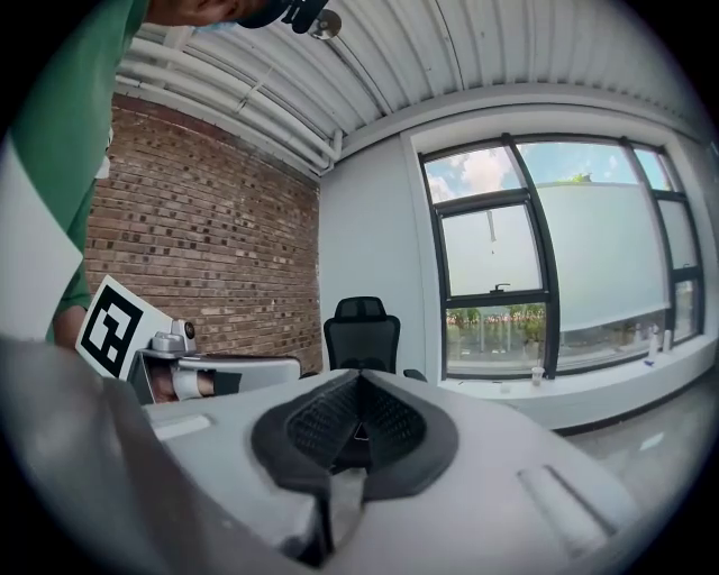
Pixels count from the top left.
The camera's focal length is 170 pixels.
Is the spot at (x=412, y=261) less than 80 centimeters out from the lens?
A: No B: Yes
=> A
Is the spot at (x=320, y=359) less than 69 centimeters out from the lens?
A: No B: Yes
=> A
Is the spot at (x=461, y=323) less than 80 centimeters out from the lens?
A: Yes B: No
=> B
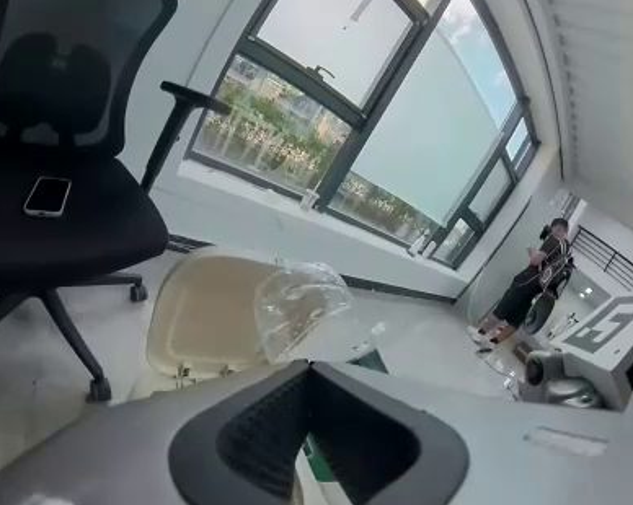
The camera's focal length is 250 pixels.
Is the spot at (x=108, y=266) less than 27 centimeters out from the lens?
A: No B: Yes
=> A
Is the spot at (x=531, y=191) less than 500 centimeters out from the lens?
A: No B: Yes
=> B
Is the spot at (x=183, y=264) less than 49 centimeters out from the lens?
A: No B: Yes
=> B
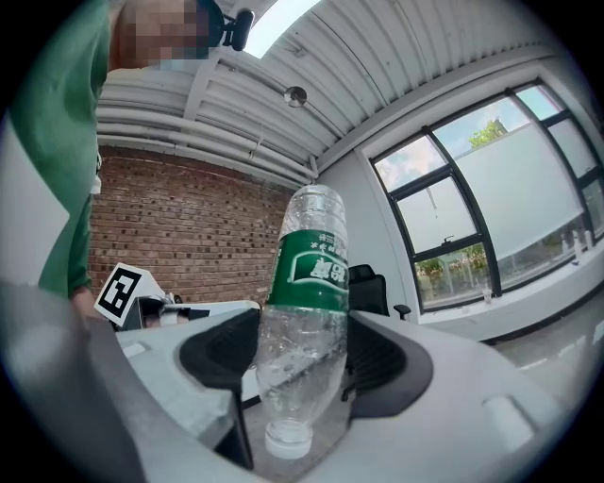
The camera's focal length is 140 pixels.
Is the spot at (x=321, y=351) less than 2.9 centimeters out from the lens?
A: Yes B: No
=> B
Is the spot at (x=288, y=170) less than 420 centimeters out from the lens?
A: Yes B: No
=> A
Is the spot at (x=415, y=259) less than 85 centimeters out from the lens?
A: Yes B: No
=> B
